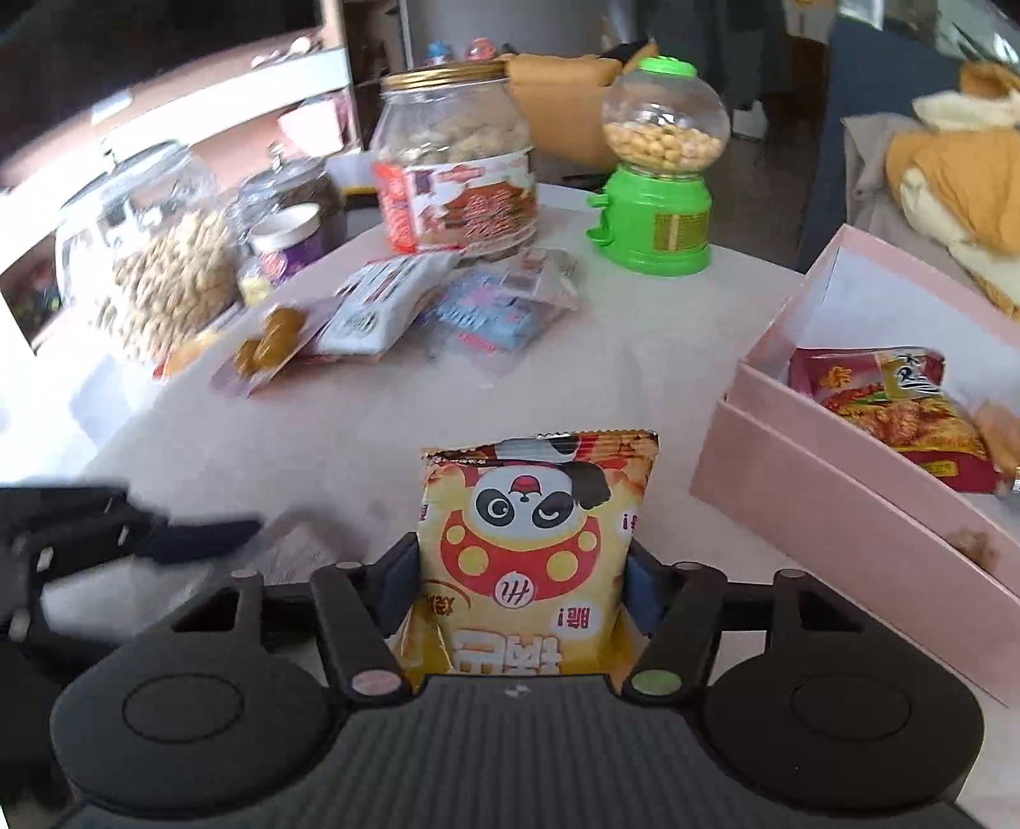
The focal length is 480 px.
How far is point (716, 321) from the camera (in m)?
0.263
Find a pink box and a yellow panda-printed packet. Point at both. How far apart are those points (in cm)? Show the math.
Pink box: pixel (845, 505), depth ≈ 12.6 cm
Yellow panda-printed packet: pixel (526, 528), depth ≈ 10.7 cm
Offset in the image plane ≈ 10.5 cm
Depth offset = 12.6 - 10.7 = 1.9 cm
Distance = √(offset in the image plane² + depth offset²) = √(10.5² + 1.9²) = 10.7 cm
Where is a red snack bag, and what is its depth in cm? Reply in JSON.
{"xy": [890, 393], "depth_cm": 16.3}
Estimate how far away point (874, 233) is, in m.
0.744
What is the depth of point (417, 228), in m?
0.298
